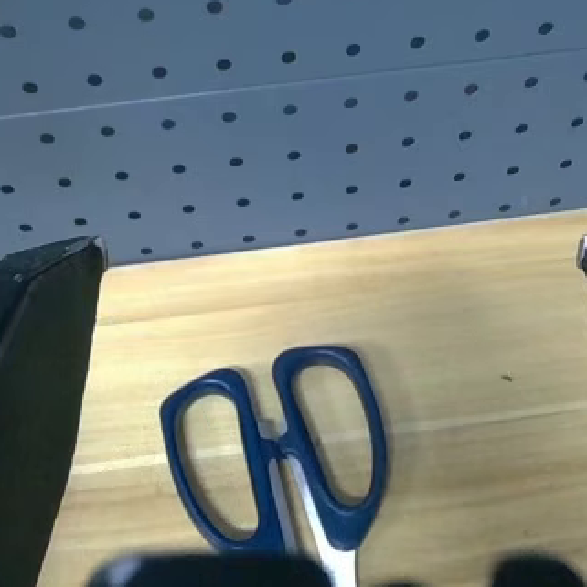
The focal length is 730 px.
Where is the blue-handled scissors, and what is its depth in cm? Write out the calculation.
Position in the image: (337, 523)
Endpoints: (191, 515), (386, 461)
Size in the image = √((386 - 191)² + (515 - 461)²) = 202 px
Physical size ≈ 7.2 cm
Distance = focal length · physical size / size in the image = 730 · 7.2 / 202 = 26.0 cm
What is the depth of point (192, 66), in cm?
26.5
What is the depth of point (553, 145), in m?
0.313
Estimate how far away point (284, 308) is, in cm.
31.5
